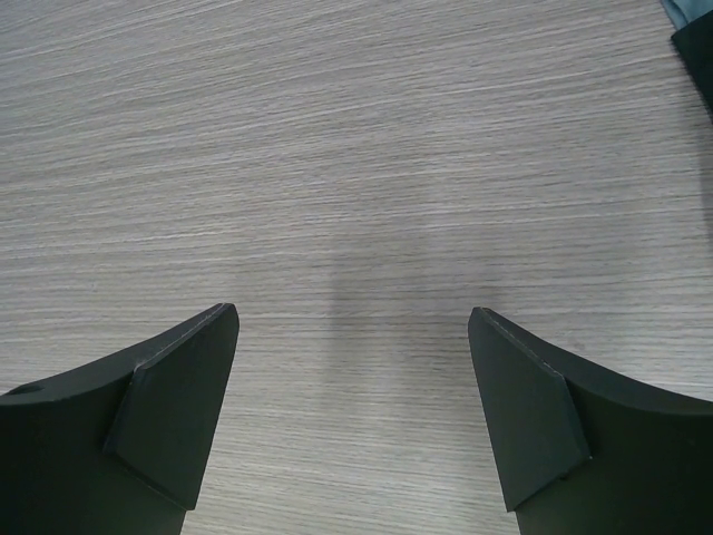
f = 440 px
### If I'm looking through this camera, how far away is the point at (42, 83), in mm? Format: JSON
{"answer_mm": 338}

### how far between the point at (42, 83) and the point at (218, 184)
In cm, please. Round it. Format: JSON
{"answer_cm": 19}

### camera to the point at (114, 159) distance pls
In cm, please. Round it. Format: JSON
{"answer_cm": 30}

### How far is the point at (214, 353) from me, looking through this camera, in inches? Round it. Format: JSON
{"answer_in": 5}

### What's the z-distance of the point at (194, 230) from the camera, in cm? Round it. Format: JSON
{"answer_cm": 28}

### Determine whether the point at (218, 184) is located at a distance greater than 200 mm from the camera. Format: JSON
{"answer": true}

